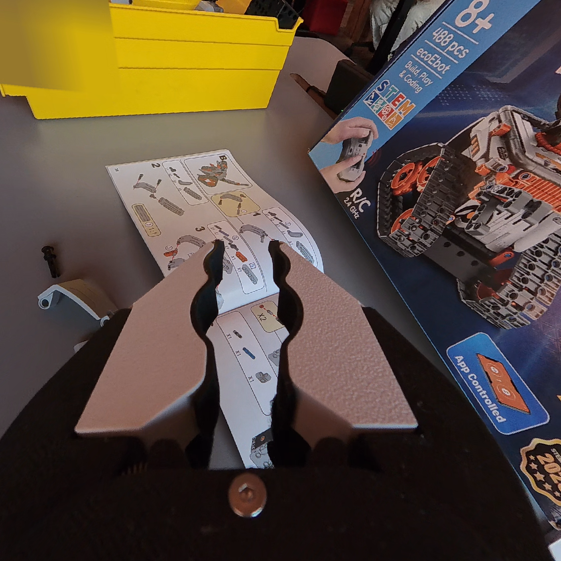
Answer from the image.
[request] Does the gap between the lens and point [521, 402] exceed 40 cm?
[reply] No
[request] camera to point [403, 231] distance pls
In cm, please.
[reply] ~25.0 cm
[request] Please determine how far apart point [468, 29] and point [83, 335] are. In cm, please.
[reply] ~34.2 cm
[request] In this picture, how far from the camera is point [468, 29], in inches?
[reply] ~9.6 in
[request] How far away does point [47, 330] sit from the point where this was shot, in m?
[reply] ~0.184 m
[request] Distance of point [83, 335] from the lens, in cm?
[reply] ~18.8 cm
